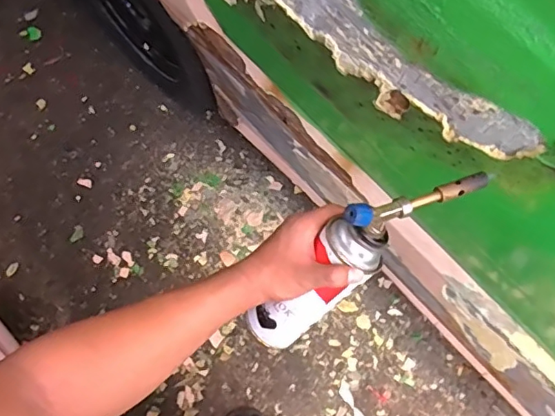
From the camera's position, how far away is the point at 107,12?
135.1cm

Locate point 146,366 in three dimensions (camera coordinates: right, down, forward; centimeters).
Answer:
(-10.7, 13.0, 44.2)

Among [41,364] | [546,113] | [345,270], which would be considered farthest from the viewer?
[345,270]

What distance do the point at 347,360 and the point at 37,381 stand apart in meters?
1.014

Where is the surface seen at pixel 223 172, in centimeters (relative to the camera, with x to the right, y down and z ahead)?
(-13.9, -9.1, 139.0)

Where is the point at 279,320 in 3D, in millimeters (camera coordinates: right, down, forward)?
(2, 117, 561)

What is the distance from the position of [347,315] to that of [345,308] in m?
0.019

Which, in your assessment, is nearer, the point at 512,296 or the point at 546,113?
the point at 546,113

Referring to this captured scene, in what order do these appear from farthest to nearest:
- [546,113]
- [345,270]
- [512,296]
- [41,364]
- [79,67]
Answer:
[79,67], [512,296], [345,270], [546,113], [41,364]

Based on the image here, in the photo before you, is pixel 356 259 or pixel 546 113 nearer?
pixel 546 113

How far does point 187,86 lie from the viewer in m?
1.204

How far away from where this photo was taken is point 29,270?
1.320 metres

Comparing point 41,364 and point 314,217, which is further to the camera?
point 314,217

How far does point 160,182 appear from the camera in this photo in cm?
137.7

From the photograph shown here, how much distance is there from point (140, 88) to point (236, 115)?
41.6cm

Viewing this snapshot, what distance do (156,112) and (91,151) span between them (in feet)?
0.639

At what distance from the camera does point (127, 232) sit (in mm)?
1354

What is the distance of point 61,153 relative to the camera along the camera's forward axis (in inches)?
54.22

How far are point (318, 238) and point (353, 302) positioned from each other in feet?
2.753

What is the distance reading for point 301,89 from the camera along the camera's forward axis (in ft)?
4.455

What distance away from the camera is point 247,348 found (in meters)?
1.305

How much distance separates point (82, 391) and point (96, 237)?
0.999 metres

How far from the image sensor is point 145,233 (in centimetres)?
135.6
